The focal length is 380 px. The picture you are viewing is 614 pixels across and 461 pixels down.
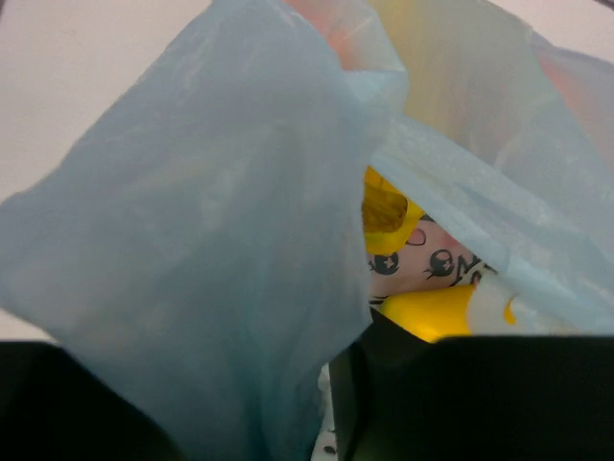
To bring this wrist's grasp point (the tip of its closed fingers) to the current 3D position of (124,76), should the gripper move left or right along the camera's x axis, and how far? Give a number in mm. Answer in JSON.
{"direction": "left", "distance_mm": 122}

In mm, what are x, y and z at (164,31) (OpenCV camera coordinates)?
(-101, -150, 271)

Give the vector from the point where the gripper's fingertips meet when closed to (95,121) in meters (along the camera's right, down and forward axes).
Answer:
(-0.141, -0.098, 0.112)

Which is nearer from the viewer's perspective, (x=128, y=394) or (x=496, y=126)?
(x=128, y=394)

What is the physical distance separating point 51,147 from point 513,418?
303 millimetres

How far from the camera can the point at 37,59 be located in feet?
0.841

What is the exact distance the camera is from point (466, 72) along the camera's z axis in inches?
12.10

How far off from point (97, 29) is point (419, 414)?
0.314 m

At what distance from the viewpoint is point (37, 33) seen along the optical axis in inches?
10.11

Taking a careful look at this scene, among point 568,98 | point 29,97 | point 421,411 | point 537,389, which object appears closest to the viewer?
point 537,389

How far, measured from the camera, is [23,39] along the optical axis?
25.5 cm

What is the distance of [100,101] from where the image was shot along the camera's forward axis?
0.862 feet

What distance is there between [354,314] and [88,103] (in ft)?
0.836

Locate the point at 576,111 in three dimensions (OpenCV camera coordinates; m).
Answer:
(0.242, -0.110, 0.327)

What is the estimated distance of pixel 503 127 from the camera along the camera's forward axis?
0.987ft

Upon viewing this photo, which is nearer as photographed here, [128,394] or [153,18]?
[128,394]

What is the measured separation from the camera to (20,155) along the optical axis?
253 mm

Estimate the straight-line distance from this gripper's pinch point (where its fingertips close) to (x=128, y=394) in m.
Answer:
0.086

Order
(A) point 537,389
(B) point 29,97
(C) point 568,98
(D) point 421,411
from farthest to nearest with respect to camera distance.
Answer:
(C) point 568,98 → (B) point 29,97 → (D) point 421,411 → (A) point 537,389

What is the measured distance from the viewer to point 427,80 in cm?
29.6

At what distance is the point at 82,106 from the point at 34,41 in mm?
53

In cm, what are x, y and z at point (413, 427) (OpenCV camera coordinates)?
(2.1, 3.6, 7.0)

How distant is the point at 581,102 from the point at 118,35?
1.276ft

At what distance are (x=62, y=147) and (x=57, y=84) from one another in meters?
0.044

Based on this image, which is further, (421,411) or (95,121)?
(95,121)

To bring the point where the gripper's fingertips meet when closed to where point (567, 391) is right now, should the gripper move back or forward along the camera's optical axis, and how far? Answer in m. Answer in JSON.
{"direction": "back", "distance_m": 0.114}

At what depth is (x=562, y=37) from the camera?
34.6 centimetres
